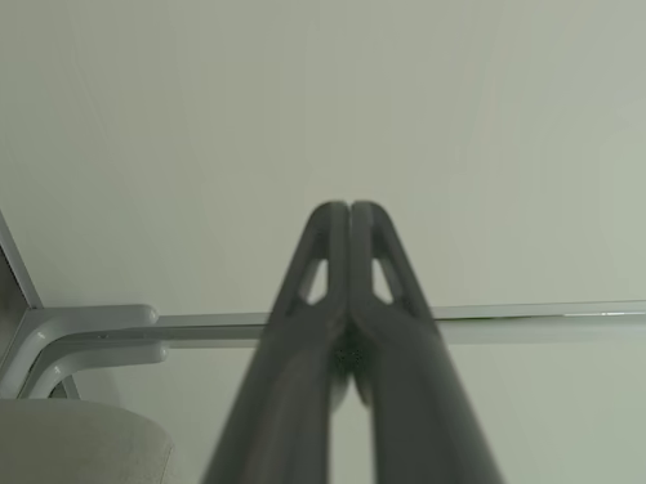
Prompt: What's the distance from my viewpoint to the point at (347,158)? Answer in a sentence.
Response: The point at (347,158) has a depth from the camera of 74.3 centimetres.

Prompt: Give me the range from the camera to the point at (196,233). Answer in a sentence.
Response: Measured from the camera, the point at (196,233) is 81.9 centimetres away.

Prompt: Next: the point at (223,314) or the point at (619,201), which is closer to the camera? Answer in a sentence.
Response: Of the point at (223,314) and the point at (619,201), the one in front from the camera's view is the point at (619,201).

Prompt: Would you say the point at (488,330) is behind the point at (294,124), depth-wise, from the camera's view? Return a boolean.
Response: true

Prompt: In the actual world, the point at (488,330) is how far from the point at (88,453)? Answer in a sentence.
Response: The vector from the point at (488,330) to the point at (88,453) has a length of 53.5 centimetres.

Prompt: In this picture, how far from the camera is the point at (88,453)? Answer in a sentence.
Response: Seen from the camera, the point at (88,453) lies at a depth of 72.0 centimetres.

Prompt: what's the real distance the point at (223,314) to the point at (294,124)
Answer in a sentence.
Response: From the point at (223,314) to the point at (294,124) it is 32.1 centimetres.

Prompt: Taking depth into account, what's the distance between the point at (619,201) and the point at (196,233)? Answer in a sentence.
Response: The point at (196,233) lies at a distance from the point at (619,201) of about 53.9 centimetres.

